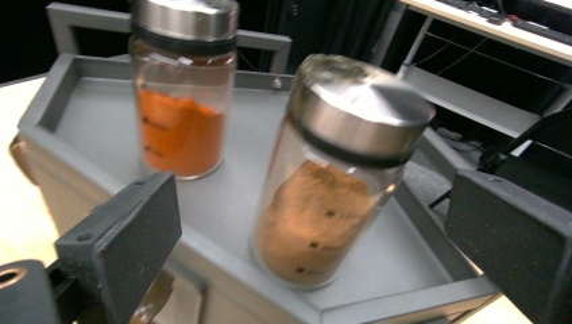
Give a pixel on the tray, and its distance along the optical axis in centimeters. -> column 87, row 101, 24.6cm
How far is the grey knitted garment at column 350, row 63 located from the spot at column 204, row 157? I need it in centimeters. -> No grey knitted garment in this image.
